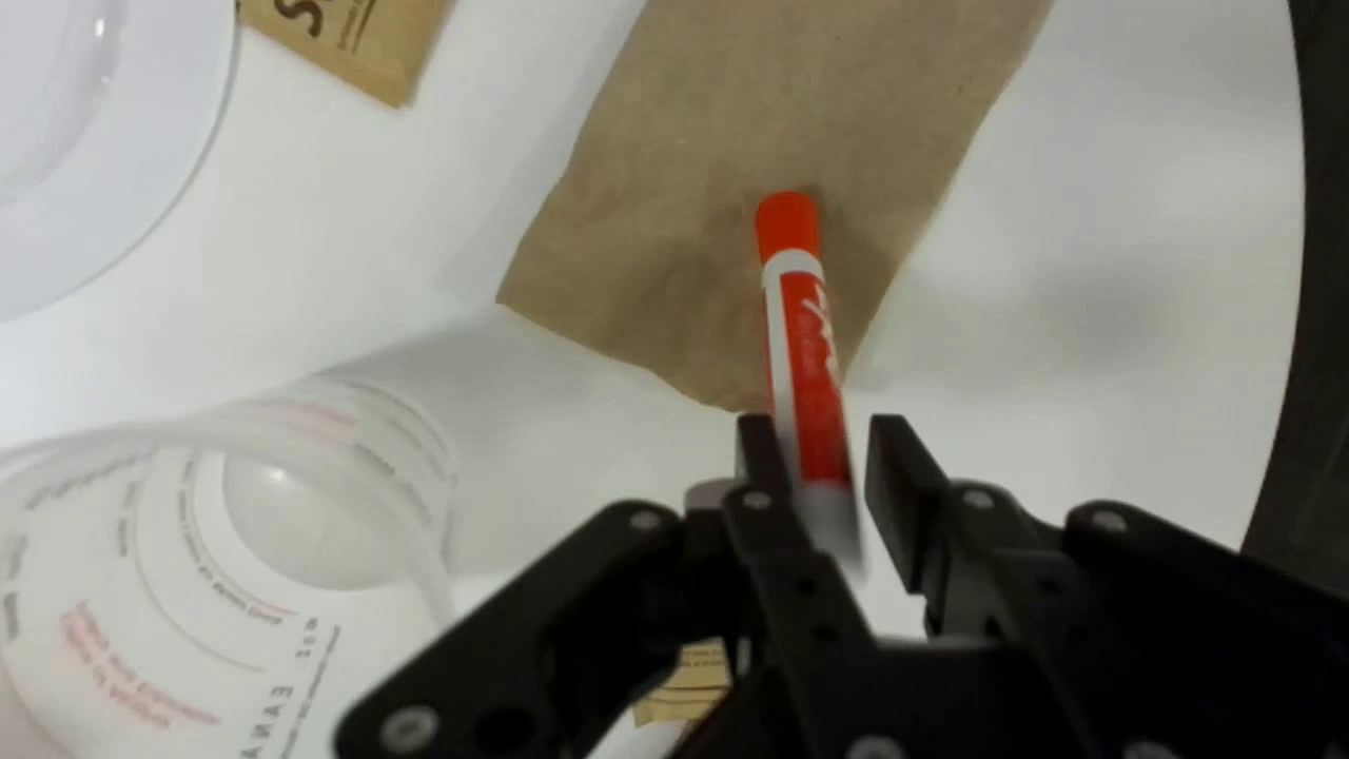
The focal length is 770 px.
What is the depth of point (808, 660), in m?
0.083
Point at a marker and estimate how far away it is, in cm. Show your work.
Pixel: (810, 359)
Edges: (769, 386), (835, 377)
Span in the image = √((835 - 769)² + (386 - 377)²) = 67 px
Physical span ≈ 1.5 cm
Distance = focal length × physical span / span in the image = 770 × 1.5 / 67 = 17.2 cm
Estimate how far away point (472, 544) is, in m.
0.234
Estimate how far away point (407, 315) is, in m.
0.217
